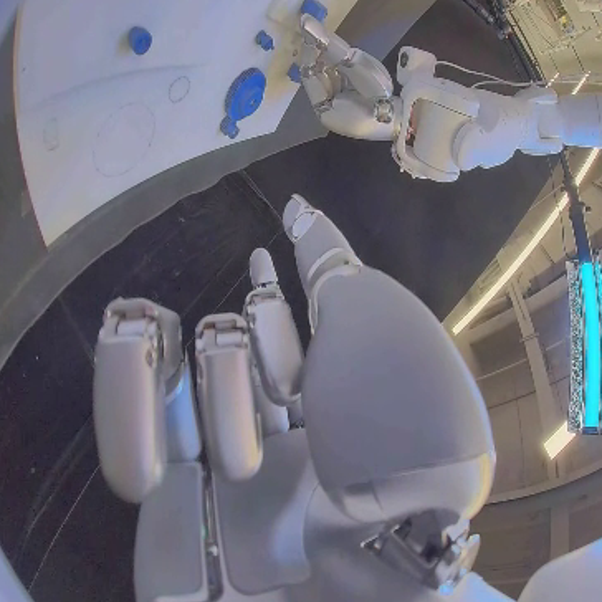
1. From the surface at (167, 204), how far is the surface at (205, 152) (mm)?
81 mm
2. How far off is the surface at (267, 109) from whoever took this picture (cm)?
31.7 cm
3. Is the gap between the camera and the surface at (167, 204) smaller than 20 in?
Yep
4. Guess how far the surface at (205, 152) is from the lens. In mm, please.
276 mm
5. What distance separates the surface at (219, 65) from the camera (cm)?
17.2 cm
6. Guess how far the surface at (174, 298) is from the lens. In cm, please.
69.8 cm
